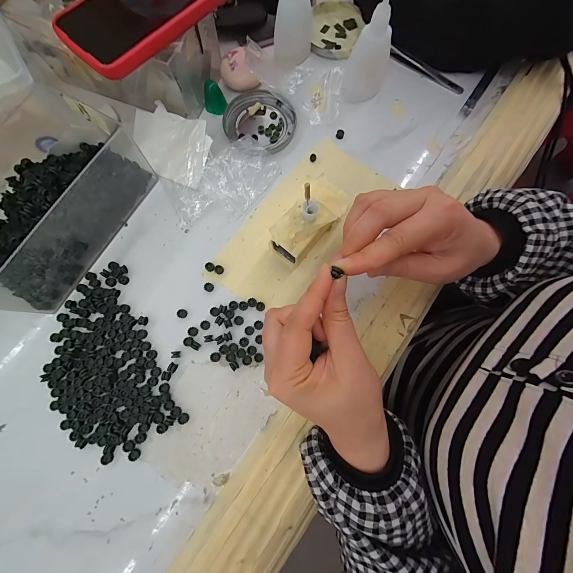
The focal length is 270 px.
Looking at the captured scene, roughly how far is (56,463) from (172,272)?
0.618ft

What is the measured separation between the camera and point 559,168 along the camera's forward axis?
1.122 metres

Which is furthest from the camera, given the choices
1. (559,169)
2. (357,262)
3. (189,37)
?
(559,169)

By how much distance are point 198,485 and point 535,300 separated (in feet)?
1.047

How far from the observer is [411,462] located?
0.199 meters

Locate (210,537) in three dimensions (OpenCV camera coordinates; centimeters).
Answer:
(-6.1, 20.3, 21.9)

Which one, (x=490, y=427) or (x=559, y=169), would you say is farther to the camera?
(x=559, y=169)

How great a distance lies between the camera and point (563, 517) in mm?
133

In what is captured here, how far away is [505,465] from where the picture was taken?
16.1 centimetres

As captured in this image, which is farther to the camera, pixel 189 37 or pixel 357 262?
pixel 189 37

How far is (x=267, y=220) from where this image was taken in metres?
0.282

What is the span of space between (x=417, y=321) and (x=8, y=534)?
393 mm

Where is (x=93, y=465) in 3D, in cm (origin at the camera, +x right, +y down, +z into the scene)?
(-16.5, 15.3, 23.1)

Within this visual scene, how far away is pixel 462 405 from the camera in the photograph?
0.203 m

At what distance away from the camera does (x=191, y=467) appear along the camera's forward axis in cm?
23.3

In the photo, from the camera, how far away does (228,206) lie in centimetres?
27.8

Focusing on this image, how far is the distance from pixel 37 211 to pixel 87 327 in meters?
0.110

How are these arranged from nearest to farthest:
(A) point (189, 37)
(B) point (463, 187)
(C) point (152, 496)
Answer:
(C) point (152, 496), (A) point (189, 37), (B) point (463, 187)

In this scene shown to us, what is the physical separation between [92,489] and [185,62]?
395 millimetres

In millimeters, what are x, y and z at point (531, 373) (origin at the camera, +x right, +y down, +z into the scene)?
(163, 58, 180)

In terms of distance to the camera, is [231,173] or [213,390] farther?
[231,173]

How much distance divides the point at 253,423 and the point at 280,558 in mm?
103

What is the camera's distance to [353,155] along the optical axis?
11.87 inches
